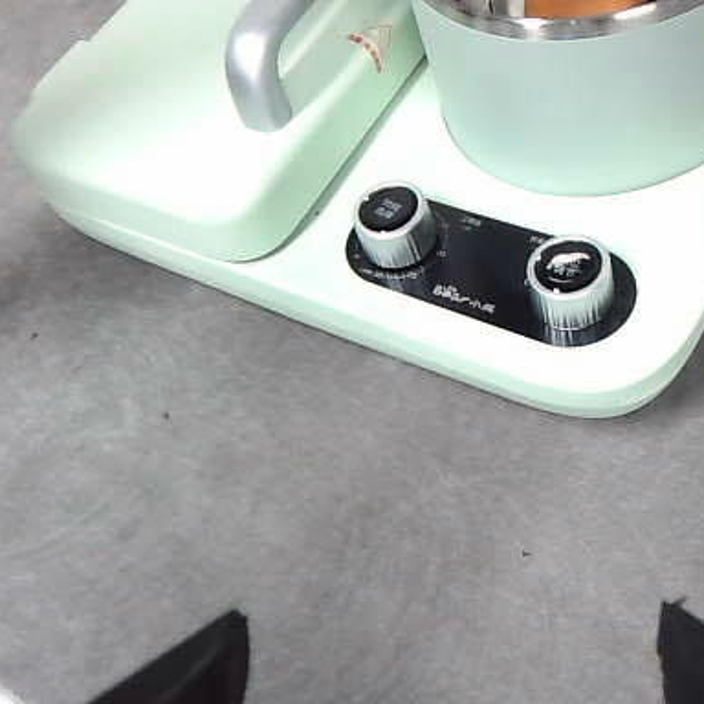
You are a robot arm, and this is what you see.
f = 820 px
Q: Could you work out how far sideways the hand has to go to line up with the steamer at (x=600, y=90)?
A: 5.6 centimeters to the right
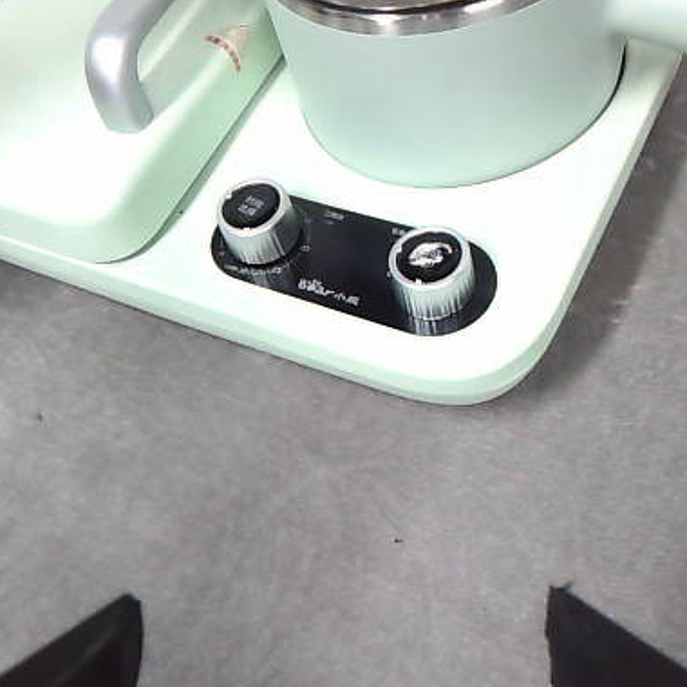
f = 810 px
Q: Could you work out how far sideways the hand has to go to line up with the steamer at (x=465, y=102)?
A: 4.9 centimeters to the right
